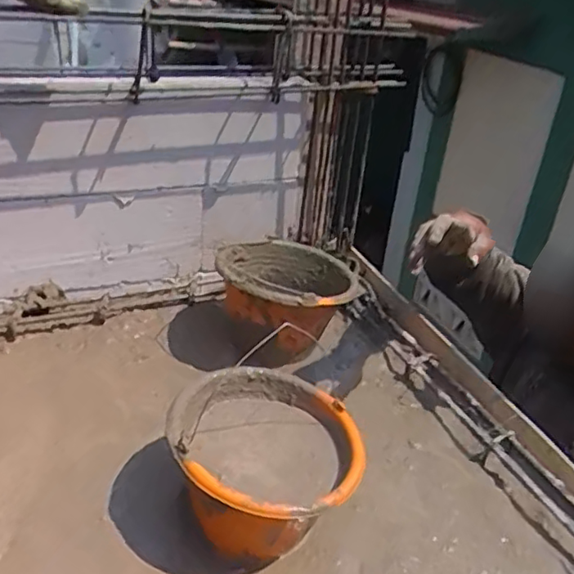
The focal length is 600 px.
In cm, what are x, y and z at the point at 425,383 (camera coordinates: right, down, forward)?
(25.1, 17.6, 109.8)

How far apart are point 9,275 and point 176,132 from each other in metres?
0.413

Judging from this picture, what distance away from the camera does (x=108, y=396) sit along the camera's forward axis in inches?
40.65

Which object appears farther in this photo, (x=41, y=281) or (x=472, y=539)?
(x=41, y=281)

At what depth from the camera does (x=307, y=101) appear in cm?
125.8

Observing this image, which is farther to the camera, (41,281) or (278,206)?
(278,206)

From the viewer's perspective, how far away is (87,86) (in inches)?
41.18

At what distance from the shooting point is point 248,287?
100.3 cm

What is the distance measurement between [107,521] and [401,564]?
392 millimetres

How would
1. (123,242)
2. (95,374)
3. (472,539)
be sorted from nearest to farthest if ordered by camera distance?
(472,539) < (95,374) < (123,242)

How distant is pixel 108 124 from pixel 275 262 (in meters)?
0.394

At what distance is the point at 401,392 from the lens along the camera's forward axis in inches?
43.39

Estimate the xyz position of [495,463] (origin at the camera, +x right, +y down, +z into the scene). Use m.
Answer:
(0.334, 0.283, 0.973)

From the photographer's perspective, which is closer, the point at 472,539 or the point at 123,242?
the point at 472,539

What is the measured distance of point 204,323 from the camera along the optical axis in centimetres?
117.5

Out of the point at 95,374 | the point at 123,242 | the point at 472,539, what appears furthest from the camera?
the point at 123,242

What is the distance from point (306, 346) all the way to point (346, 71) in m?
0.542

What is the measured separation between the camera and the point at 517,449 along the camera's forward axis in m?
0.971

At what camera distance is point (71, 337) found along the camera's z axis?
3.745 ft

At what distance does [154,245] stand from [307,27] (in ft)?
1.739

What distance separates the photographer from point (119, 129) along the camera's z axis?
42.19 inches

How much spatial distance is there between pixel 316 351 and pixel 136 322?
13.90 inches

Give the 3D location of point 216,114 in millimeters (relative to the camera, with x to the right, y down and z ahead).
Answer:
(-129, -316, 1100)
